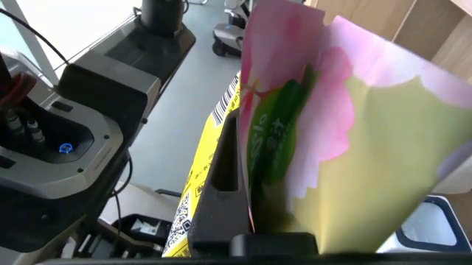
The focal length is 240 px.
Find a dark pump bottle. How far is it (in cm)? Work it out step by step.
Location: (161, 11)
Edge pixels: (141, 18), (181, 18)
Size in pixels = 181 − 141 = 40 px
Real size ≈ 8.0 cm
Distance from the camera = focal length × real size ÷ size in pixels = 240 × 8.0 ÷ 40 = 48.0 cm
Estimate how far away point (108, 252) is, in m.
0.701
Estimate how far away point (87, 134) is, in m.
0.344
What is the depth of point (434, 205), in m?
0.354
